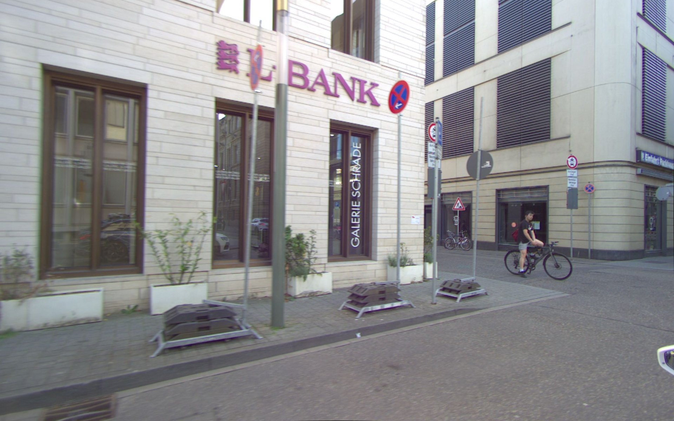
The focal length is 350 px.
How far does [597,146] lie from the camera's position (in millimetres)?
15695

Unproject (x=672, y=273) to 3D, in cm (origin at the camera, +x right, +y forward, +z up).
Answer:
(921, 957, -162)

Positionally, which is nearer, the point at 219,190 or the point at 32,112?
the point at 32,112

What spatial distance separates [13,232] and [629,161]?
70.8ft

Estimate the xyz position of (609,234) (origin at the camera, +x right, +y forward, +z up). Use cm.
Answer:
(1216, 1559, -95)

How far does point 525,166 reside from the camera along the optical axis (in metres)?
18.7

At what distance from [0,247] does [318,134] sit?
5375mm

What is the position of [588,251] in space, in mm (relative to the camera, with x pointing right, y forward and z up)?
(11530, 15989, -1715)

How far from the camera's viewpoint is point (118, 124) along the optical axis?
28.3 feet

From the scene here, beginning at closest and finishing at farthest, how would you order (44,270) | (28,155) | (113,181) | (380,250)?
(28,155) < (44,270) < (380,250) < (113,181)

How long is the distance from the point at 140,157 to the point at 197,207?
1.18 meters

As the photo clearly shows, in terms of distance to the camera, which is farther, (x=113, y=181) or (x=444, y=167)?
(x=444, y=167)

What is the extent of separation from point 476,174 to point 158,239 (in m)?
6.27

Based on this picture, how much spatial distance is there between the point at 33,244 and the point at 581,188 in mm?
19293

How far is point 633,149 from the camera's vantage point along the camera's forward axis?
16.0 m

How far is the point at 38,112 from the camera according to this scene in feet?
16.5

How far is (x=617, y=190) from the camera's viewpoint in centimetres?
1555

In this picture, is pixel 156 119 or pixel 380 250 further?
pixel 380 250

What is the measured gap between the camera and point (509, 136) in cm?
1945

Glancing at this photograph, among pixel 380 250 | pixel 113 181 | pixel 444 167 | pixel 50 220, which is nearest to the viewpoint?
pixel 50 220

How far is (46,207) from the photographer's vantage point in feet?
17.3

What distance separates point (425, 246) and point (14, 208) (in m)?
8.05

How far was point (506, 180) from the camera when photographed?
772 inches
